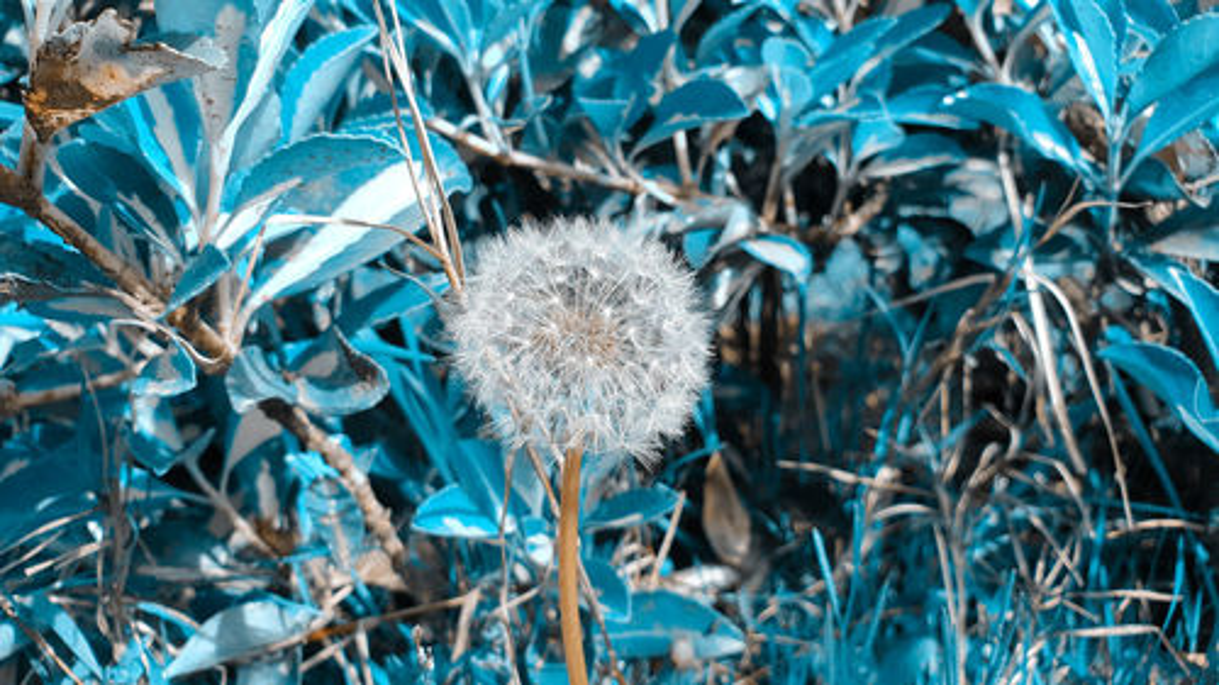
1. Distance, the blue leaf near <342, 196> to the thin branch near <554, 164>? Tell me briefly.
Close to 61 millimetres.
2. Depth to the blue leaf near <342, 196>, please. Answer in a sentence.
I'd say 365 millimetres.
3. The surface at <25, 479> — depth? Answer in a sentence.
The depth is 384 millimetres.
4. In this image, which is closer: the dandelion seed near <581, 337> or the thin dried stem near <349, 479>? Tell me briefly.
Closer: the dandelion seed
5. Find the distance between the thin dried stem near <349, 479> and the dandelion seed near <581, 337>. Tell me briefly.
About 90 millimetres, straight-line.
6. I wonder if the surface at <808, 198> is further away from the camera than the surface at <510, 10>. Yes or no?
yes
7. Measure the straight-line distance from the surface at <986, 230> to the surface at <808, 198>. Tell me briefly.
Best guess: 54 millimetres.
